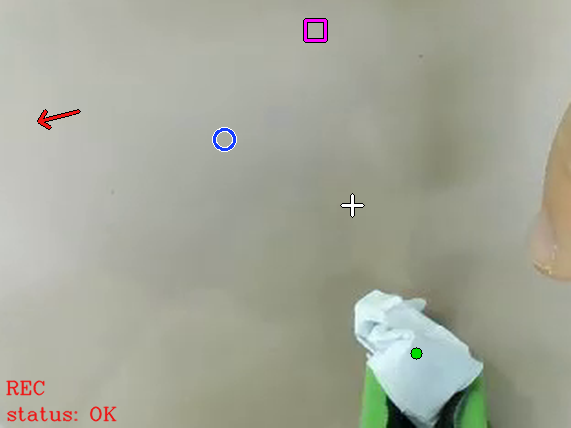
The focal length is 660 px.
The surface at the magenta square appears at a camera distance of 143 millimeters.
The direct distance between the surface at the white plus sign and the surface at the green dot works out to 37 millimeters.
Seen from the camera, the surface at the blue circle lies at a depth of 152 millimeters.
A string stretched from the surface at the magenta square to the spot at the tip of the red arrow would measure 72 millimeters.
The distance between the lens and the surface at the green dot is 134 millimeters.
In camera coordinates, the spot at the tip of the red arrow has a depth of 159 millimeters.
